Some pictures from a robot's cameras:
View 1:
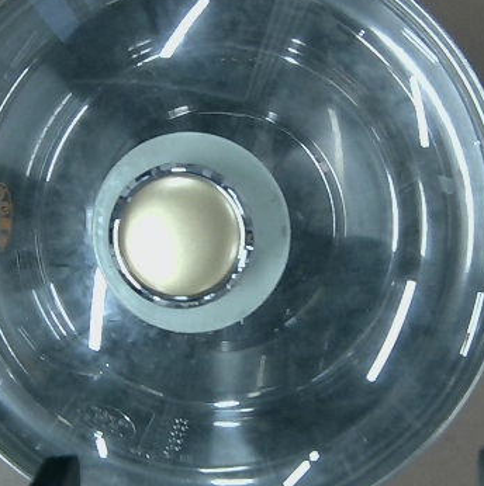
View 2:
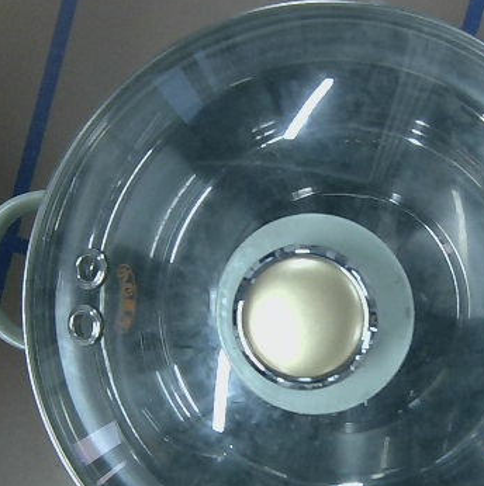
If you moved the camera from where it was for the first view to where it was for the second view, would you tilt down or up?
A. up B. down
A
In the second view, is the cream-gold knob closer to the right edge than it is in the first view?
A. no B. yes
B
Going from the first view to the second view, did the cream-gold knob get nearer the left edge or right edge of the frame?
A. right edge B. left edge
A
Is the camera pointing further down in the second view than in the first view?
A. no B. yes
A
